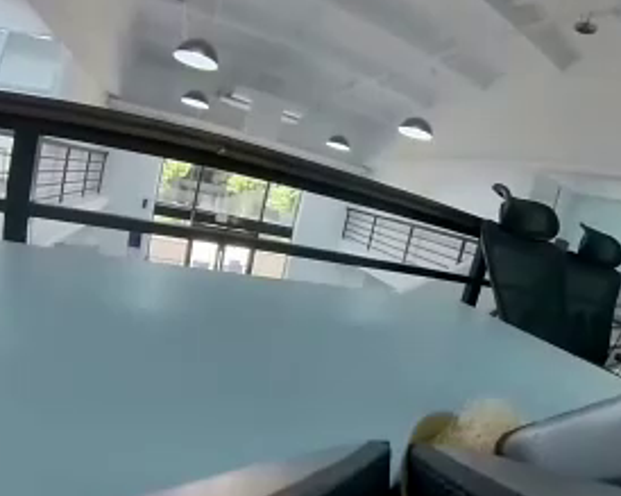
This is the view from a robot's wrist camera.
[request] With the spot at pixel (146,272) as zero, what's the depth of the spot at pixel (513,159)?
1. 23 feet 2. 41 feet 3. 7 feet 4. 13 feet
[reply] 4
[request] Estimate the camera's range to the spot at pixel (345,125).
1. 6 feet 2. 23 feet 3. 44 feet 4. 12 feet
[reply] 2
[request] How far off is the spot at pixel (515,32) from whoever took this picture?
1. 8 feet 2. 5 feet 3. 11 feet 4. 17 feet
[reply] 3
[request] Tell me the distance between the camera and the office chair at (558,286).
1. 3 feet 2. 7 feet
[reply] 1
[request] Say which is more distant from the camera: the spot at pixel (205,293) or the spot at pixel (456,121).
1. the spot at pixel (456,121) 2. the spot at pixel (205,293)
[reply] 1
[request] How far away does the spot at pixel (379,96) sit from the point where this was shot?
1. 29 feet 2. 20 feet
[reply] 2
[request] Estimate how far the office chair at (558,286) lies from the spot at pixel (515,32) in the physical scene.
1. 1 foot 2. 13 feet 3. 3 feet 4. 6 feet
[reply] 2
[request] What's the distance between the spot at pixel (345,125) and the spot at pixel (205,293)?
1. 43 feet 2. 23 feet
[reply] 2
